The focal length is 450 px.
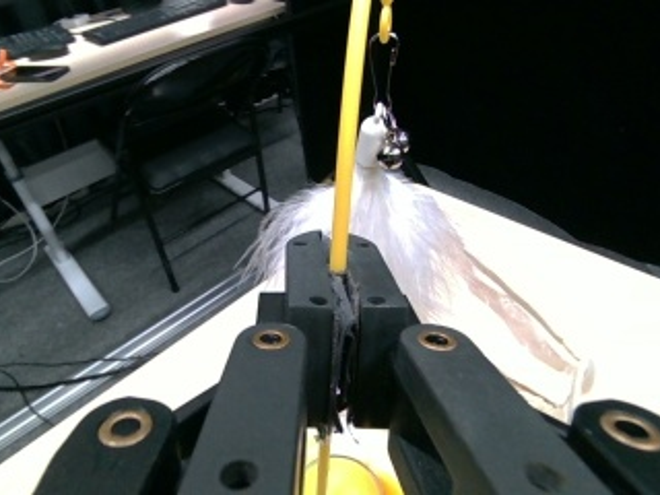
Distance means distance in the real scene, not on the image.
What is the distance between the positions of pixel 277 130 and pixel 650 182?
5.536 feet

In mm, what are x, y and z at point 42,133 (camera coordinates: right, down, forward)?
(-1085, -433, 1587)

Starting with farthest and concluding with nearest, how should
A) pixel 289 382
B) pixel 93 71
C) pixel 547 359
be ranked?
pixel 93 71 > pixel 547 359 > pixel 289 382

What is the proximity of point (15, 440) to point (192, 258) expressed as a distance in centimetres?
78.0

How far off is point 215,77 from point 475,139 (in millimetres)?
798

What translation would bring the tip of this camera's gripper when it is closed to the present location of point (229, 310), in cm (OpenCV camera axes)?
(-12.8, 7.3, 45.3)

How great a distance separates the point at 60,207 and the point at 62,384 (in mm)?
922

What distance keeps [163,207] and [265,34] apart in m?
0.958

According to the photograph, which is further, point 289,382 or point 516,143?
point 516,143

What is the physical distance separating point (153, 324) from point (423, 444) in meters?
1.474

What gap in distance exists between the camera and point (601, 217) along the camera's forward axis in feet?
4.181

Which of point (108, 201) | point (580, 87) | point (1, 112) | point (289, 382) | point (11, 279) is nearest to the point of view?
point (289, 382)

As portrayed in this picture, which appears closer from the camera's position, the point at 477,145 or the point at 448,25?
the point at 448,25

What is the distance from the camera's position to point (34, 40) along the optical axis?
4.181ft

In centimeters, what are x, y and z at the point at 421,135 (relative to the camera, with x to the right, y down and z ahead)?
(31.0, -38.6, 157.1)

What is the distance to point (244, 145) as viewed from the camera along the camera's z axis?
55.18 inches

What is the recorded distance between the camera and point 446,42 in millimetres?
1313

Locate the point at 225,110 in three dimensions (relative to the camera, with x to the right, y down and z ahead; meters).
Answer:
(-0.353, -0.462, 1.482)

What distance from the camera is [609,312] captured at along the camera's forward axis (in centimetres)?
53.8

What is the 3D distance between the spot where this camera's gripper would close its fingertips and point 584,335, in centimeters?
49.5

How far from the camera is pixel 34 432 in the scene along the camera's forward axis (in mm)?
1136

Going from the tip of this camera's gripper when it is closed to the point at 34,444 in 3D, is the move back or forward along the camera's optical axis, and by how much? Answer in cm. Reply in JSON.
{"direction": "forward", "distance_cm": 31.9}

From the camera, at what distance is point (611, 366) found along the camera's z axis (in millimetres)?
484

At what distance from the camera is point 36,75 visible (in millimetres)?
1029

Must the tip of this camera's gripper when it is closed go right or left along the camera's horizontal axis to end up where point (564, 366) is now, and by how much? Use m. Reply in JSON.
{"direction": "right", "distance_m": 0.156}

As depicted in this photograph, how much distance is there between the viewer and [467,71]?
4.305 ft

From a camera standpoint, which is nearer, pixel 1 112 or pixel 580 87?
pixel 1 112
